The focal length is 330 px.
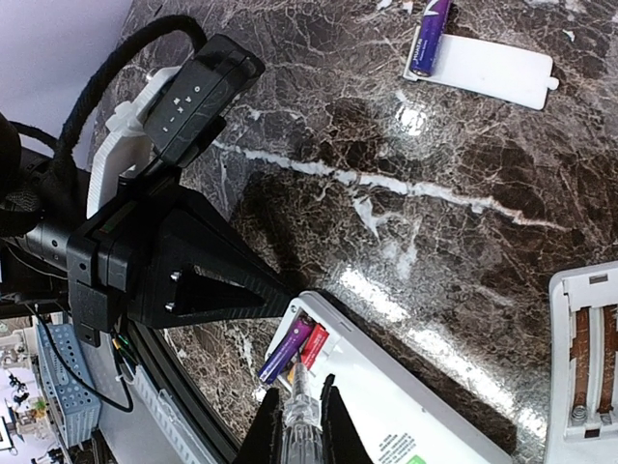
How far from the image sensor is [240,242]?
0.164m

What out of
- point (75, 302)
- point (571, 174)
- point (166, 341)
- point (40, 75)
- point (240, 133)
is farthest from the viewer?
point (40, 75)

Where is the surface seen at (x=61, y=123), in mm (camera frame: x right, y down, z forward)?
(-376, -172, 408)

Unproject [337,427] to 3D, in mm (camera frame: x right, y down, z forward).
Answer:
(9, 46, 69)

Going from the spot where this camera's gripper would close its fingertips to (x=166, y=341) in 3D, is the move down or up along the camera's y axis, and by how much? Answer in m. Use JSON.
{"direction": "down", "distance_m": 0.050}

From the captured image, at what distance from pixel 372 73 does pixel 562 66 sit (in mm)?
87

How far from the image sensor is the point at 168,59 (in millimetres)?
268

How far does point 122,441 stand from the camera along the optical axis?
440 millimetres

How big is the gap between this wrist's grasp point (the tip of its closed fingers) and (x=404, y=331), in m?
0.066

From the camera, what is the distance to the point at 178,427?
0.279 meters

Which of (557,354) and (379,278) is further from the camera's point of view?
(379,278)

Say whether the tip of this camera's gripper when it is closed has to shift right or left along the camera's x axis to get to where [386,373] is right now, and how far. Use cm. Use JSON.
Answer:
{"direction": "right", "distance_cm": 3.6}

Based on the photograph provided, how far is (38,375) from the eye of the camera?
2.203m

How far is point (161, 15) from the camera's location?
0.933 feet

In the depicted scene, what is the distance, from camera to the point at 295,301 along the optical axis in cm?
16.3

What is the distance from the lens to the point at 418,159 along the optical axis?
0.434ft

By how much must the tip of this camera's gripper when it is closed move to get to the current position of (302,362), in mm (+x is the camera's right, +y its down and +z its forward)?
(1, 11, 58)

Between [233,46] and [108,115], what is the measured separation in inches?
14.49

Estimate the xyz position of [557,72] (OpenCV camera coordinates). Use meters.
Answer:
(0.100, -0.062, 0.091)

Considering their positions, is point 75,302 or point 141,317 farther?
point 141,317

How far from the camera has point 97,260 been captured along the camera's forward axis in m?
0.110

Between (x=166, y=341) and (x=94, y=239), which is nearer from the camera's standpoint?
(x=94, y=239)

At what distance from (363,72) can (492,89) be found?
63mm

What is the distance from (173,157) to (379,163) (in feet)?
0.290

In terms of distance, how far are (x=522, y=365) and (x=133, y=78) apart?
1.395ft

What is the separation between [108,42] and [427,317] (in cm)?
52.9

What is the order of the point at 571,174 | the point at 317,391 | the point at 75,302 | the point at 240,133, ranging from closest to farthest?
the point at 571,174, the point at 75,302, the point at 317,391, the point at 240,133
